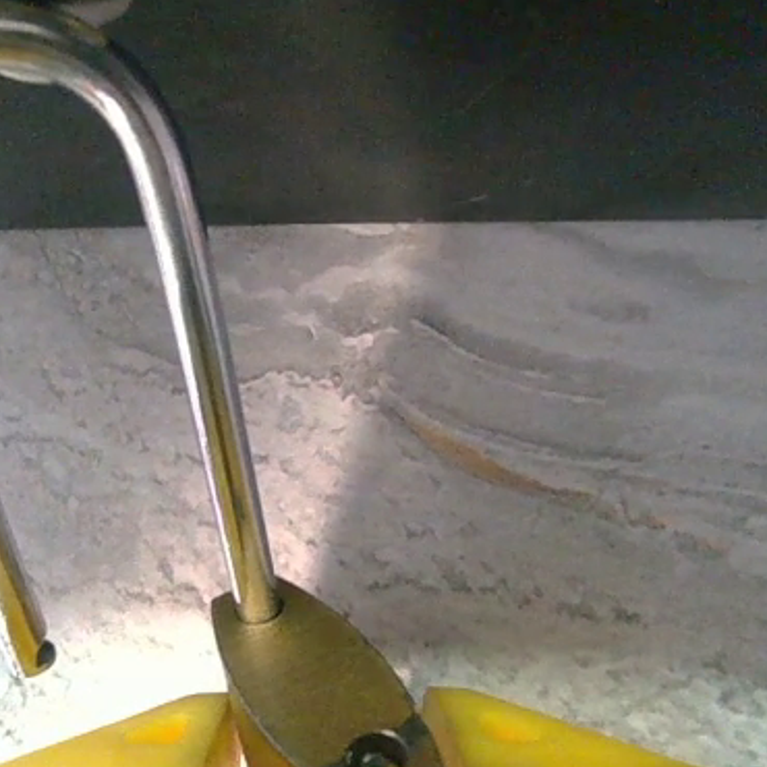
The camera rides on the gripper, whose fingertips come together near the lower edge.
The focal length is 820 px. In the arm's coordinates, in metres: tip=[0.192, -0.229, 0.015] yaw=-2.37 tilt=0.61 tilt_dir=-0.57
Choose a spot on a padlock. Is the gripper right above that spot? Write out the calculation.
Padlock: pixel (318, 689)
Where the gripper would land: (319, 730)
Gap right in the picture ≈ 0.002 m
Gap up in the picture ≈ 0.006 m
Picture right, in the arm's axes = (cos(yaw), sin(yaw)) = (cos(-2.37), sin(-2.37)) = (-0.717, -0.697)
Picture up, in the arm's axes = (-sin(yaw), cos(yaw)) = (0.697, -0.717)
Move = gap right × picture right + gap up × picture up = 0.002 × (-0.717, -0.697) + 0.006 × (0.697, -0.717) = (0.003, -0.006) m
Target = tip + move = (0.192, -0.229) + (0.003, -0.006) = (0.195, -0.235) m
Length of the move = √(0.003² + (-0.006)²) = 0.007 m
Lined up (within 0.02 m)? 0.007 < 0.02, so yes
